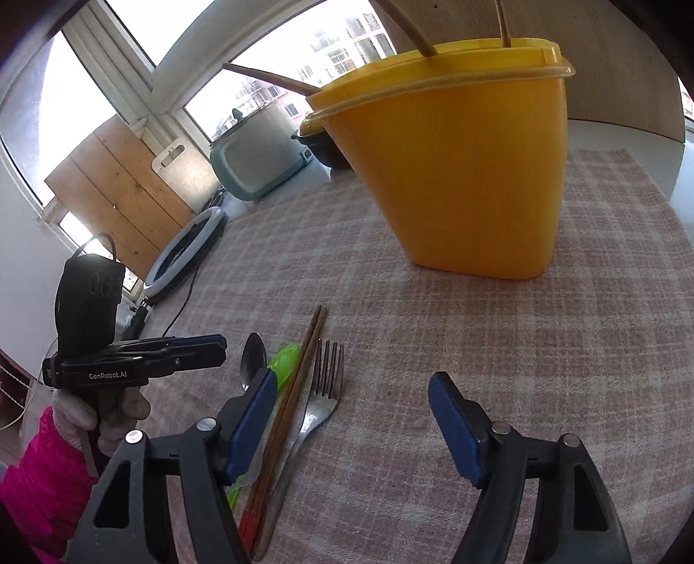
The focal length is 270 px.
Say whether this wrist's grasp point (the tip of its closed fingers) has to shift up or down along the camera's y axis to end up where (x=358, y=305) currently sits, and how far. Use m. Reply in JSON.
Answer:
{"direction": "up", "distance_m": 0.033}

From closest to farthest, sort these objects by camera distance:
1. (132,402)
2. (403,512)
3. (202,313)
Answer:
(403,512), (132,402), (202,313)

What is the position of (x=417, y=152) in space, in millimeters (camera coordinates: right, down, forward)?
(31, -68, 105)

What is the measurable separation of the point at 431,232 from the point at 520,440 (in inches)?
5.02

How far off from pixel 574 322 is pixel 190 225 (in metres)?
0.724

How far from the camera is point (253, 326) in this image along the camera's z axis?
25.4cm

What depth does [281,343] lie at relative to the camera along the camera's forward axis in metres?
0.223

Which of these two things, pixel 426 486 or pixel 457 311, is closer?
pixel 426 486

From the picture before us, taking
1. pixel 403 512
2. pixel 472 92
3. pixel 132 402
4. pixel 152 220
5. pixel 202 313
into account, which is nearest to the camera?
pixel 472 92

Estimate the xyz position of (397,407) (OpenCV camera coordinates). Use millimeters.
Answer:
(29, 63, 148)

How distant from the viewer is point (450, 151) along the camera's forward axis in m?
0.096

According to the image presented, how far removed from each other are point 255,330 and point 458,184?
0.216 meters

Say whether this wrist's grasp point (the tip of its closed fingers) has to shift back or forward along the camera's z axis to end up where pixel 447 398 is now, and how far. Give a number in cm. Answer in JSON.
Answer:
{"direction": "back", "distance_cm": 4.0}

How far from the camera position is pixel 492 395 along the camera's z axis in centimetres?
12.6

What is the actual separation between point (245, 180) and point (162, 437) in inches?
18.24

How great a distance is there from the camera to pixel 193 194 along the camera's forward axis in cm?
62.1

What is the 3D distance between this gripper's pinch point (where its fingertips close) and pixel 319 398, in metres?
0.058

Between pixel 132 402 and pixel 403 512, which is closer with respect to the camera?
pixel 403 512

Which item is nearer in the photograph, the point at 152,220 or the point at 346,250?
the point at 346,250

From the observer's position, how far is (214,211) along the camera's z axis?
487mm

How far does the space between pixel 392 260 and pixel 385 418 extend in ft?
0.418

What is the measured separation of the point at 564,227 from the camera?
0.507 ft

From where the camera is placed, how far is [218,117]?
551mm

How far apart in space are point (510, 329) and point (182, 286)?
48.7 cm

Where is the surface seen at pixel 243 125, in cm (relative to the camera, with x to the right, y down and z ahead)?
(-18.5, -30.8, 36.3)

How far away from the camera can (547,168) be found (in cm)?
8.3

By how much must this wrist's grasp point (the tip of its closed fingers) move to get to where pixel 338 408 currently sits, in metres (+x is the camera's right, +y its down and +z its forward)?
(-0.008, 0.033, 0.036)
